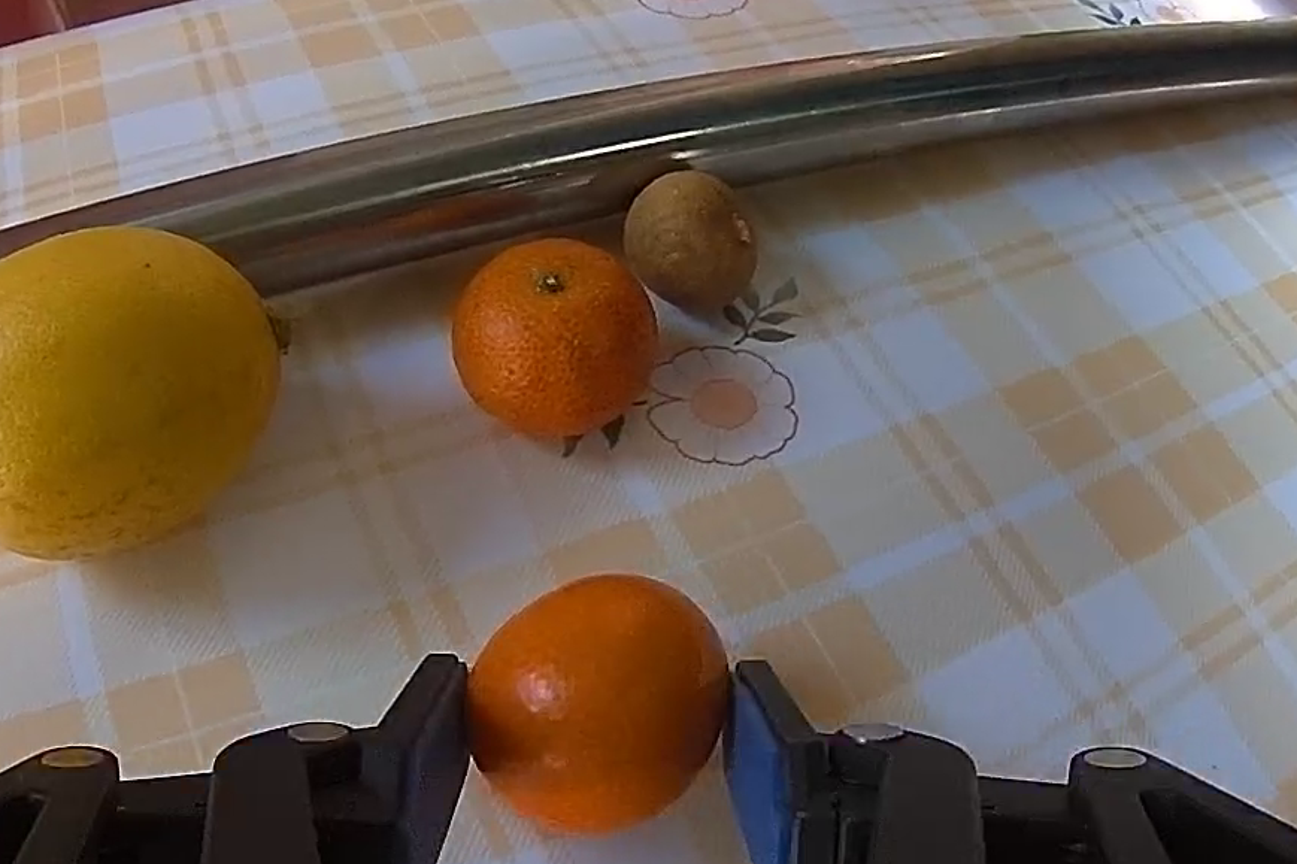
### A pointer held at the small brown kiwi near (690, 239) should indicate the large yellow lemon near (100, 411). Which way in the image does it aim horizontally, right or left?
left

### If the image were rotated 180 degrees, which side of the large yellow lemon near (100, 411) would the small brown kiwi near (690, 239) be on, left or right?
left

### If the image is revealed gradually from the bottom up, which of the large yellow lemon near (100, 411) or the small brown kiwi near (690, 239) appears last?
the small brown kiwi

